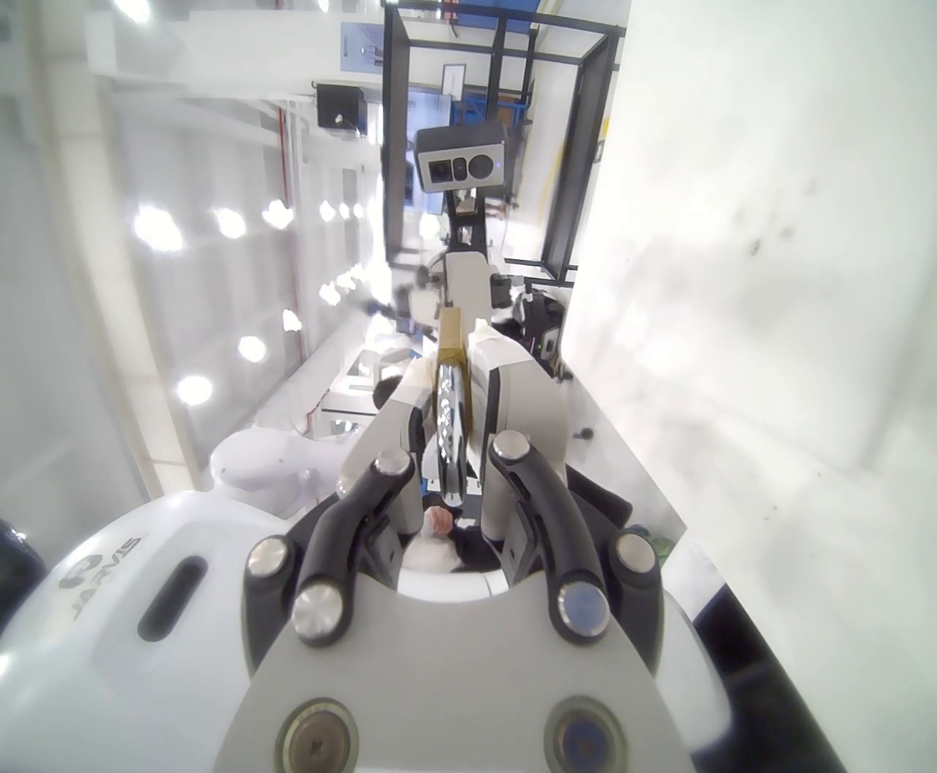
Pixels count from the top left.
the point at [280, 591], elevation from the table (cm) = 23.1
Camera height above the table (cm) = 20.1
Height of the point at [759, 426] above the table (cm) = 0.0
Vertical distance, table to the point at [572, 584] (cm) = 17.7
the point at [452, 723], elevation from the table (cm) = 19.7
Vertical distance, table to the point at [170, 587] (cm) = 40.9
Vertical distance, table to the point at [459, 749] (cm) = 19.6
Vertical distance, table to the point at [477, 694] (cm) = 19.4
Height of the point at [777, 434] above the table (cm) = 0.0
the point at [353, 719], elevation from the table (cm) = 21.1
